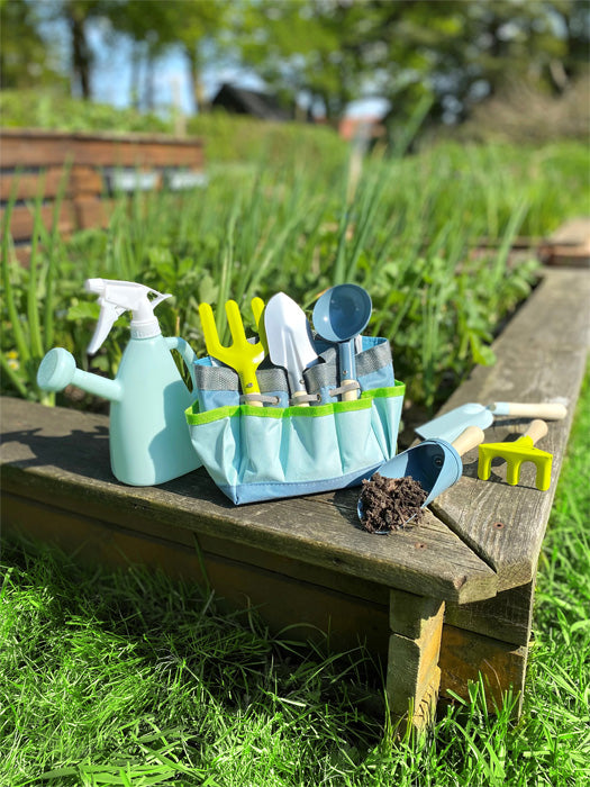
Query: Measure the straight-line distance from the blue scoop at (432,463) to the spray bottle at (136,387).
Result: roughly 35.1 centimeters
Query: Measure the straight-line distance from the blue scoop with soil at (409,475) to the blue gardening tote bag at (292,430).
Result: roughly 14.5 centimeters
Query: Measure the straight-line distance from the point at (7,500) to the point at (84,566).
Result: roughly 15.9 centimeters
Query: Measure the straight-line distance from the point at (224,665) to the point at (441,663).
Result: roughly 27.9 centimeters
